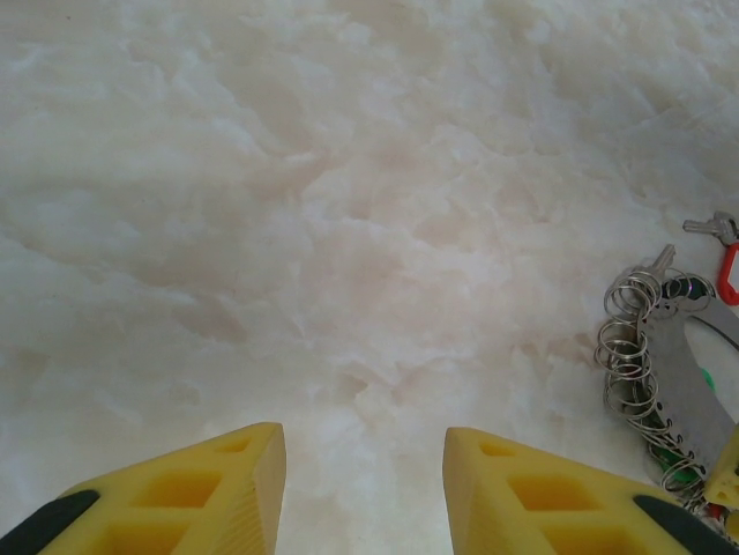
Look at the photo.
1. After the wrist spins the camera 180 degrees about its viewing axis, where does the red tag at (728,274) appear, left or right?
left
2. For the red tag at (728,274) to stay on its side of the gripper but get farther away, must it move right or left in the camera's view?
right
